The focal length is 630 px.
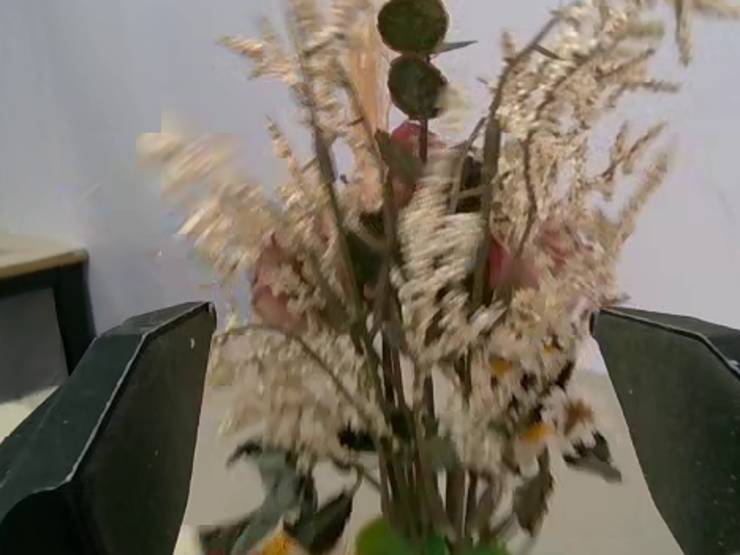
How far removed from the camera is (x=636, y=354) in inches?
3.73

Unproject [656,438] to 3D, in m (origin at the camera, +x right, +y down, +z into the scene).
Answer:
(0.041, 0.023, 0.089)

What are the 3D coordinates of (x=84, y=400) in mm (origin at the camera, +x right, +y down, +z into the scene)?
(-30, 13, 66)

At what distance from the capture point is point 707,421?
0.08 m

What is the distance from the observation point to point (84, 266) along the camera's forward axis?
3.825 ft

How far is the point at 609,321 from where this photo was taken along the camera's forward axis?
0.10 metres

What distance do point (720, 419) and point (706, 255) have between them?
0.52 meters

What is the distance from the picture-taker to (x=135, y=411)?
69mm

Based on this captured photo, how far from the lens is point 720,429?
2.95 inches

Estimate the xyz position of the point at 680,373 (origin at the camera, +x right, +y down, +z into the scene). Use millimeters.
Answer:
(41, 13, 82)

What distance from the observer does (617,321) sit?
10.2cm

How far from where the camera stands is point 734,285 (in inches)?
20.69

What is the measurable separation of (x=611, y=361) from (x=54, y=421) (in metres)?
0.08

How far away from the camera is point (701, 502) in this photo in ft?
0.26
